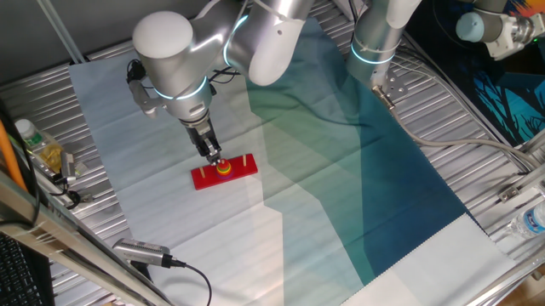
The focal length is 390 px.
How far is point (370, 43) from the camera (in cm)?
103.3
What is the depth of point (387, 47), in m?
1.04
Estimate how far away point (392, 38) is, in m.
1.01
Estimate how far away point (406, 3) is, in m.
0.90
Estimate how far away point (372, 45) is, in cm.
103.4
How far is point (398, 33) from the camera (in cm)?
101.1
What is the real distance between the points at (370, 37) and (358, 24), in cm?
5.5
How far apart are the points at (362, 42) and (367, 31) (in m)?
0.04
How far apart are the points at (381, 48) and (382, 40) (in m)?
0.03
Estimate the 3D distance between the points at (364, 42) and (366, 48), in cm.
1.6
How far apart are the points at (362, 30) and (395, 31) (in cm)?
8.4
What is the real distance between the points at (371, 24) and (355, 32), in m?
0.08
